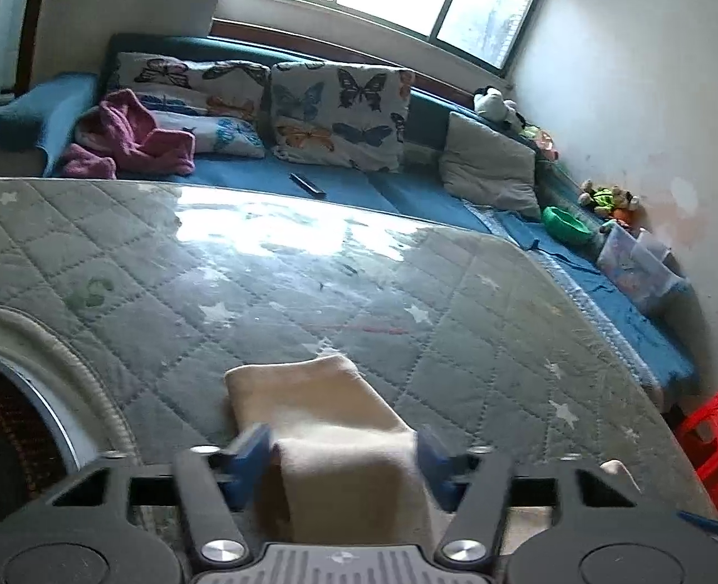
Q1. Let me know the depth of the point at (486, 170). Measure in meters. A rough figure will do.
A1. 1.94 meters

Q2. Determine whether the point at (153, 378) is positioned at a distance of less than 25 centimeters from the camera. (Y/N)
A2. Y

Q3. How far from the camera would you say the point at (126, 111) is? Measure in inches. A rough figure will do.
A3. 42 inches

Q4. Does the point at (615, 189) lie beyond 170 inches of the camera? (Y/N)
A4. N

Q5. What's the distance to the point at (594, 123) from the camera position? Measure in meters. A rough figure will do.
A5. 2.03 meters

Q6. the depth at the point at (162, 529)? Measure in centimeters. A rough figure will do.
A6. 13 centimeters

